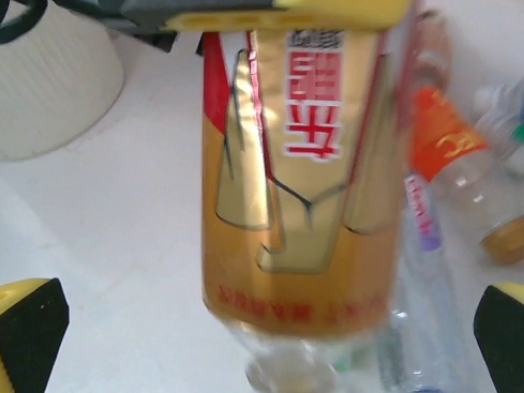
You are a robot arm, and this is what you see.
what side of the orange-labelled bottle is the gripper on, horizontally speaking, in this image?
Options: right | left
left
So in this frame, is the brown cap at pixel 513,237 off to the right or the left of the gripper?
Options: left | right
right
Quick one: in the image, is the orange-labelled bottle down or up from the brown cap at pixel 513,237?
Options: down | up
up
